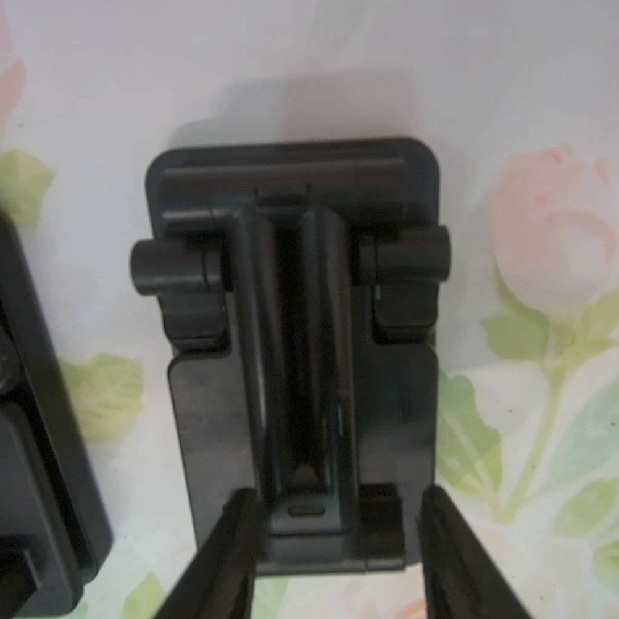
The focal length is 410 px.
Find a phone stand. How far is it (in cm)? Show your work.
Location: (302, 327)
Endpoints: (169, 365), (434, 352)
Span in the image = sqrt((434 - 169)**2 + (365 - 352)**2) = 265 px
Actual span ~ 6.9 cm
Distance = focal length * actual span / span in the image = 410 * 6.9 / 265 = 10.7 cm
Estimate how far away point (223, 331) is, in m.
0.106
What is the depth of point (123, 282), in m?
0.116
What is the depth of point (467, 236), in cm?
11.4
